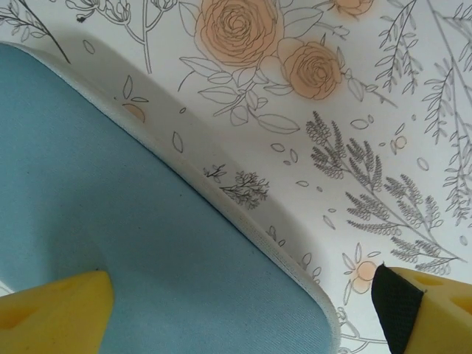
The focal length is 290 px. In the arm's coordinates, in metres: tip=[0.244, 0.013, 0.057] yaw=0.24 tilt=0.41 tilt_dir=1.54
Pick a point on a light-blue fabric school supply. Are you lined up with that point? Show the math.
Light-blue fabric school supply: at (125, 243)
Spot straight below the gripper: (240, 270)
Error right in the picture ~ -0.040 m
Error up in the picture ~ 0.012 m
Picture right, in the arm's axes = (cos(yaw), sin(yaw)) = (cos(0.24), sin(0.24)) = (0.971, 0.238)
Picture up, in the arm's axes = (-sin(yaw), cos(yaw)) = (-0.238, 0.971)
Move = error right * picture right + error up * picture up = -0.040 * (0.971, 0.238) + 0.012 * (-0.238, 0.971) = (-0.042, 0.002) m
Goal = tip + move = (0.244, 0.013) + (-0.042, 0.002) = (0.202, 0.015) m
Distance to move = sqrt((-0.042)**2 + 0.002**2) = 0.042 m
Lined up (within 0.02 m)? 0.042 >= 0.02, so no
